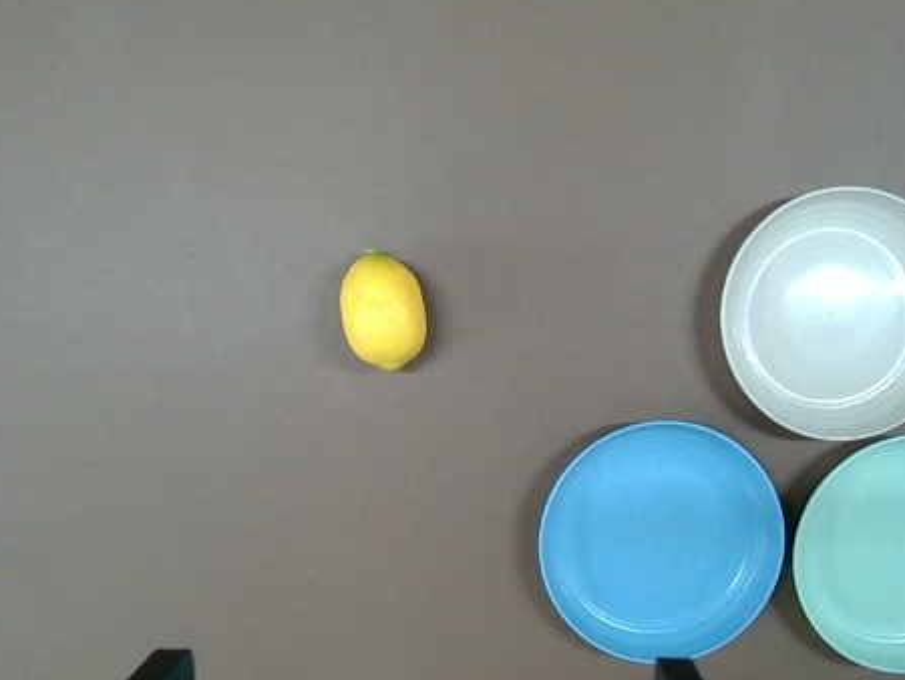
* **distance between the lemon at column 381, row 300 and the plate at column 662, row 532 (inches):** 11.6
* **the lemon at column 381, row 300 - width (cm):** 6.1
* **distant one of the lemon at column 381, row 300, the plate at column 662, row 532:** plate
